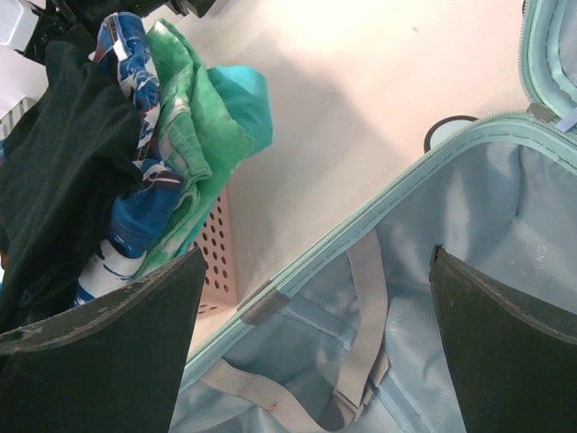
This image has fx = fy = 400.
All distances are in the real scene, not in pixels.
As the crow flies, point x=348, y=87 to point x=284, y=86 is 9 cm.
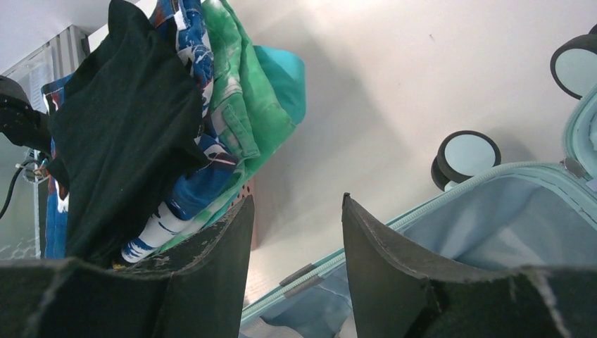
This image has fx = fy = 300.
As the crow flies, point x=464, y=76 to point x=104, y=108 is 41 cm.
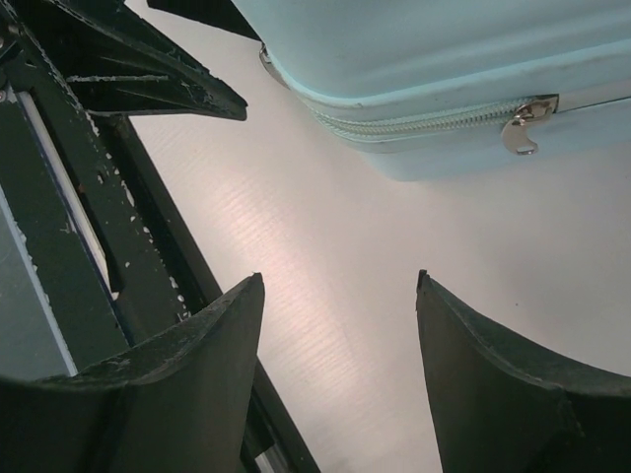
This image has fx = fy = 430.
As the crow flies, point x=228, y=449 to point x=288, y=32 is 11 cm.
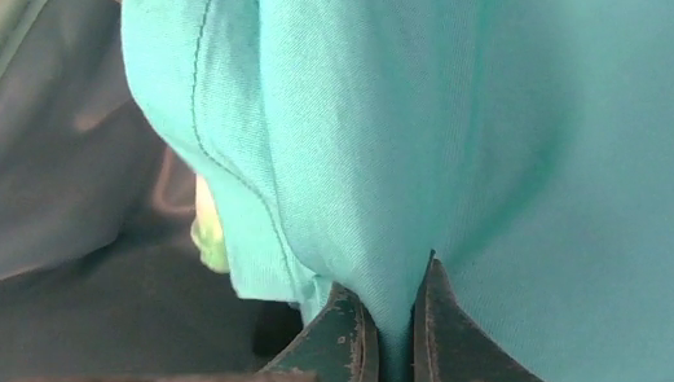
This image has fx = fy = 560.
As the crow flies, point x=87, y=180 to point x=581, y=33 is 20 cm.
